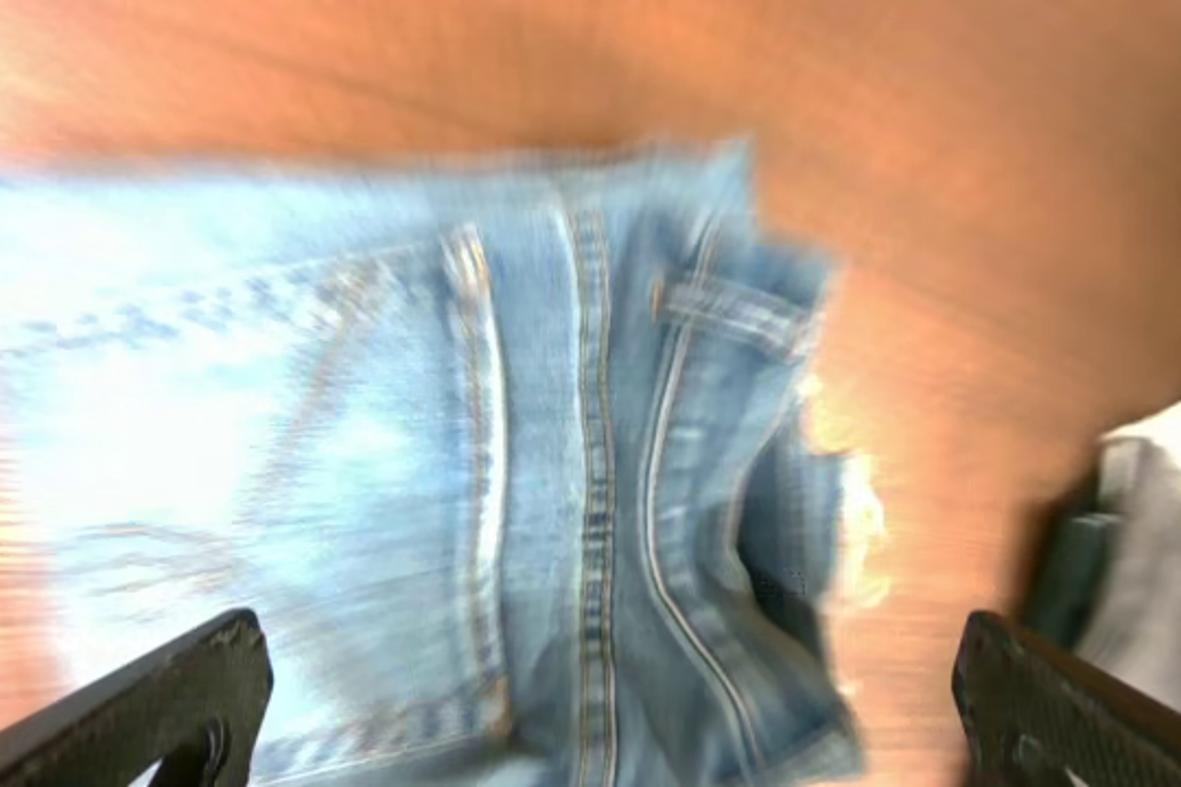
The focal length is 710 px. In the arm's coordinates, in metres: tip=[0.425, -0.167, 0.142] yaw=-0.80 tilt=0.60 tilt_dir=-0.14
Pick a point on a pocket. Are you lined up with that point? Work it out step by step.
Pocket: at (254, 416)
Spot straight below the gripper: (390, 452)
Error right in the picture ≈ -0.039 m
Error up in the picture ≈ 0.014 m
Picture right, in the arm's axes = (cos(yaw), sin(yaw)) = (cos(-0.80), sin(-0.80)) = (0.697, -0.717)
Picture up, in the arm's axes = (-sin(yaw), cos(yaw)) = (0.717, 0.697)
Move = error right × picture right + error up × picture up = -0.039 × (0.697, -0.717) + 0.014 × (0.717, 0.697) = (-0.017, 0.038) m
Target = tip + move = (0.425, -0.167) + (-0.017, 0.038) = (0.408, -0.129) m
Length of the move = √((-0.017)² + 0.038²) = 0.042 m
Lined up (within 0.02 m)? 0.042 ≥ 0.02, so no
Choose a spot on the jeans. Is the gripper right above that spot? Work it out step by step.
Jeans: at (394, 396)
Spot straight below the gripper: (390, 452)
Error right in the picture ≈ 0.002 m
Error up in the picture ≈ 0.018 m
Picture right, in the arm's axes = (cos(yaw), sin(yaw)) = (cos(-0.80), sin(-0.80)) = (0.697, -0.717)
Picture up, in the arm's axes = (-sin(yaw), cos(yaw)) = (0.717, 0.697)
Move = error right × picture right + error up × picture up = 0.002 × (0.697, -0.717) + 0.018 × (0.717, 0.697) = (0.014, 0.011) m
Target = tip + move = (0.425, -0.167) + (0.014, 0.011) = (0.439, -0.156) m
Length of the move = √(0.014² + 0.011²) = 0.018 m
Lined up (within 0.02 m)? 0.018 < 0.02, so yes
